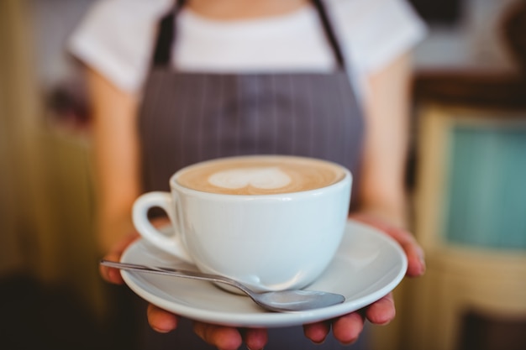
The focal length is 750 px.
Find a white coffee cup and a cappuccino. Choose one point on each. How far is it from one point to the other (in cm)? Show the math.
White coffee cup: pixel (254, 217), depth ≈ 37.9 cm
Cappuccino: pixel (260, 175), depth ≈ 42.3 cm
Offset in the image plane ≈ 2.2 cm
Depth offset = 42.3 - 37.9 = 4.4 cm
Distance = √(offset in the image plane² + depth offset²) = √(2.2² + 4.4²) = 4.9 cm
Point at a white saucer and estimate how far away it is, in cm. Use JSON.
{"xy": [219, 306], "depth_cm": 38.5}
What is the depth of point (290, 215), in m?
0.381
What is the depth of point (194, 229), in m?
0.399
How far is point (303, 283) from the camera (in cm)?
40.9
